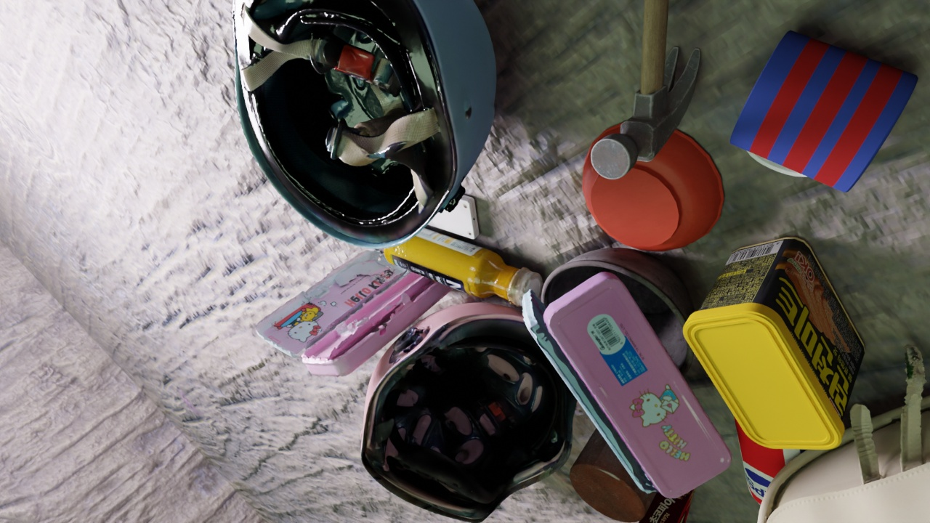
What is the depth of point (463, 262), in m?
0.711
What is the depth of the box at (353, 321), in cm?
77.6
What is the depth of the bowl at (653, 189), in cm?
55.1
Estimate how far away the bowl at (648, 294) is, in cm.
61.3
